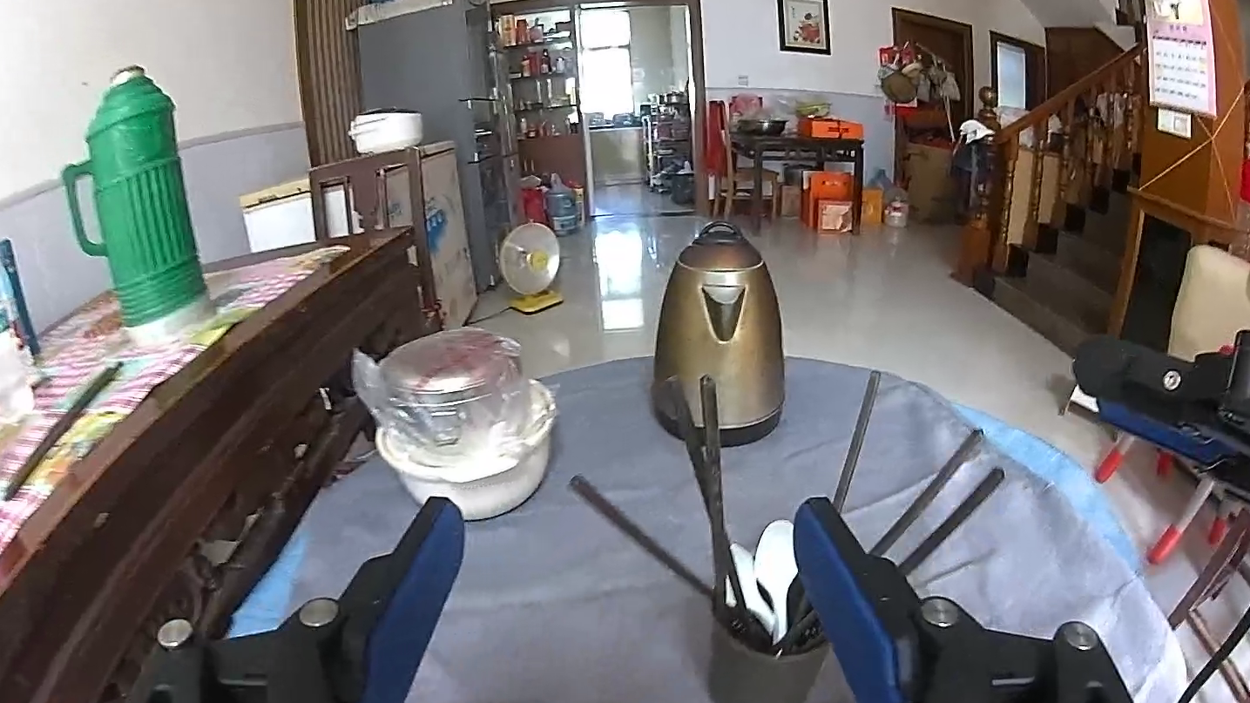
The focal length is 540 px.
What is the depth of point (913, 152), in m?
4.012
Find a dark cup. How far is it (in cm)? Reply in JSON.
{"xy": [766, 673], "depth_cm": 25.6}
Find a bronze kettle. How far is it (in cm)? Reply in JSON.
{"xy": [718, 342], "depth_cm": 52.9}
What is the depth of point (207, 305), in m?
0.499
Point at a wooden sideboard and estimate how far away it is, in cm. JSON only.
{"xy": [191, 395], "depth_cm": 34.5}
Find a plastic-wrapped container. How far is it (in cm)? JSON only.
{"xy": [446, 394], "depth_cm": 42.7}
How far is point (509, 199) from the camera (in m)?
3.364
